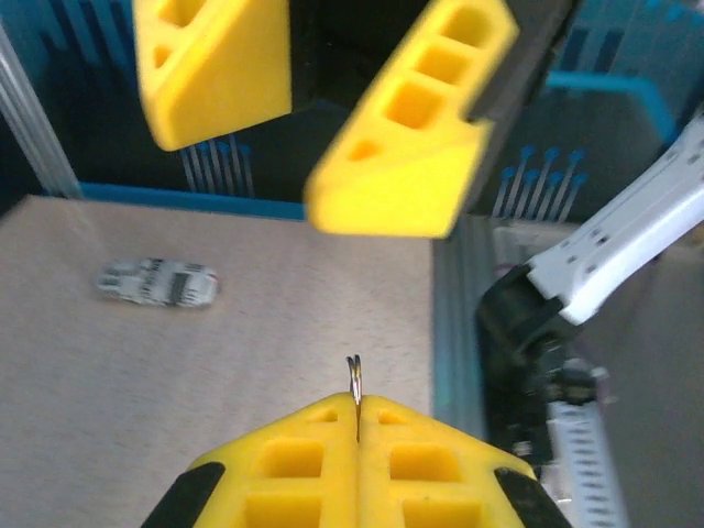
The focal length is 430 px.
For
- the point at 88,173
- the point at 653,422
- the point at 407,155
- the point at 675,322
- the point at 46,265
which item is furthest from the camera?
the point at 88,173

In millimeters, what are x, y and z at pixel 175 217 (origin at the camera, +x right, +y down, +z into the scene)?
(-295, -77, 715)

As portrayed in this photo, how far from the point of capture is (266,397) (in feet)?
1.57

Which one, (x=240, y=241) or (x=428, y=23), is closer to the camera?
(x=428, y=23)

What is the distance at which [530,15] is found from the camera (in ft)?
0.29

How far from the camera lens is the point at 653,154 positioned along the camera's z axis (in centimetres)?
61.8

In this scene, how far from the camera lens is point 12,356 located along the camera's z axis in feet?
1.67

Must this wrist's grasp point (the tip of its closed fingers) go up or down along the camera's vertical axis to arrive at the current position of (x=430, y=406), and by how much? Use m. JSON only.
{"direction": "down", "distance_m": 0.124}

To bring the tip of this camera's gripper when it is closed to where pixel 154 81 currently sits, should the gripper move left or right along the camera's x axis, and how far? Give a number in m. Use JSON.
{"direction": "left", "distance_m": 0.045}

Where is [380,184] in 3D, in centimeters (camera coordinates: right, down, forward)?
(0.6, -1.6, 8.6)

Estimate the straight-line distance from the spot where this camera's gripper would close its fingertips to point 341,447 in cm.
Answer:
2.5

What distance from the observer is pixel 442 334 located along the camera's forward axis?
54.7 cm

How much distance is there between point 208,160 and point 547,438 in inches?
25.30

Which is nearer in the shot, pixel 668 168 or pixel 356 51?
pixel 356 51

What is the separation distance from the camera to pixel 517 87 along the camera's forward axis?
88mm

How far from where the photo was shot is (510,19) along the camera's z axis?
0.09m

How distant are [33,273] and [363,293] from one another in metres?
0.48

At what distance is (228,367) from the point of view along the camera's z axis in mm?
504

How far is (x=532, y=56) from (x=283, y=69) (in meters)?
0.08

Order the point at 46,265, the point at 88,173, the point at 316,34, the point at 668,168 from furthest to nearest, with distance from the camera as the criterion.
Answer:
1. the point at 88,173
2. the point at 46,265
3. the point at 668,168
4. the point at 316,34

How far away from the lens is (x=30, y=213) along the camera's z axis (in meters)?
0.71

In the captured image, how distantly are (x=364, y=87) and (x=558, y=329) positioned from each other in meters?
0.33

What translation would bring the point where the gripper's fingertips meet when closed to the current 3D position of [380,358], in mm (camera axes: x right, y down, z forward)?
(33, 80, 425)

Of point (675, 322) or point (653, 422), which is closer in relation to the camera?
point (653, 422)

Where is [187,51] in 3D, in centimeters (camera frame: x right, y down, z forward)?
(-3.7, -4.8, 9.6)

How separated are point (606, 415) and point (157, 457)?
482 millimetres
